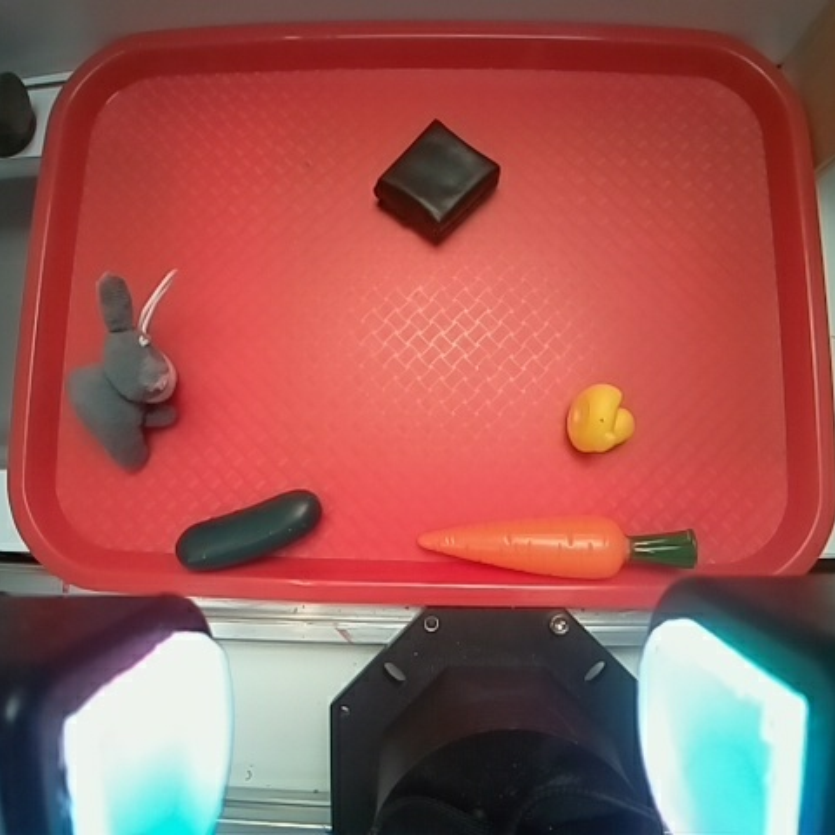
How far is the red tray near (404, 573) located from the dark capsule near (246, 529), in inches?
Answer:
Approx. 3.1 inches
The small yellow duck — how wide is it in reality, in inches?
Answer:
Approx. 1.2 inches
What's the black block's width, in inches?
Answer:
Approx. 2.0 inches
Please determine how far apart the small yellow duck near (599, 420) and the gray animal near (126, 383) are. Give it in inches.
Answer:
Approx. 9.0 inches
